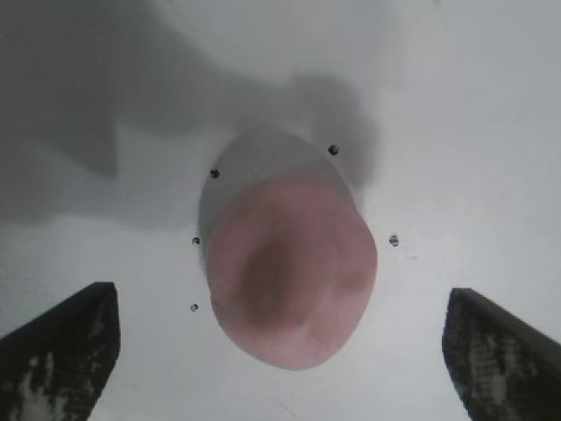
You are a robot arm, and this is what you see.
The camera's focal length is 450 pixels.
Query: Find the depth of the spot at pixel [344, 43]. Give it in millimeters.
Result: 177 millimetres.
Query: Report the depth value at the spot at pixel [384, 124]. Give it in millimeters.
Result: 183 millimetres.
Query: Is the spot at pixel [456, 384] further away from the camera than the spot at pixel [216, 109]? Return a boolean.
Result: False
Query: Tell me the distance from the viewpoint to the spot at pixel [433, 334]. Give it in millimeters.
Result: 196 millimetres.
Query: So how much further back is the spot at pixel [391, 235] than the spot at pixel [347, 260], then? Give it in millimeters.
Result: 32 millimetres.
